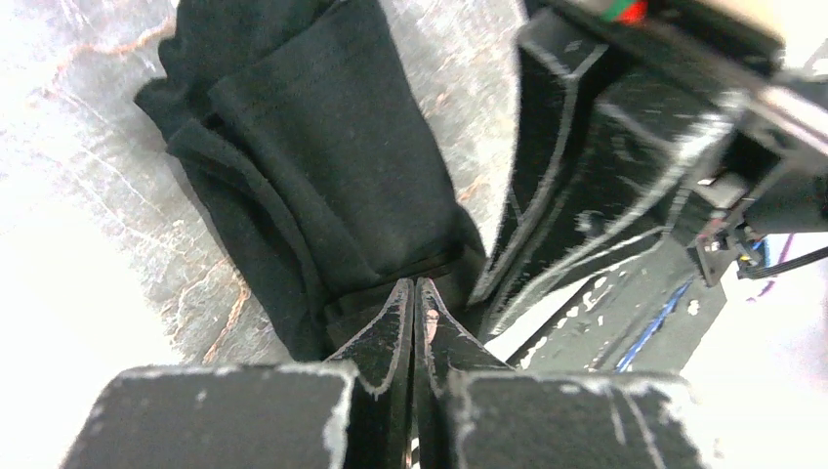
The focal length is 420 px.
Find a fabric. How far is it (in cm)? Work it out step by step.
Pixel: (280, 106)
Opposite edges: (204, 204), (420, 112)
Span in pixels = √((420 - 204)² + (204 - 112)²) = 235 px
Real span ≈ 9.8 cm
Depth = focal length · real span / span in pixels = 420 · 9.8 / 235 = 17.5 cm
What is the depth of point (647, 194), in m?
0.099
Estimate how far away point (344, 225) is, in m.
0.172
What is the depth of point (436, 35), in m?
0.217
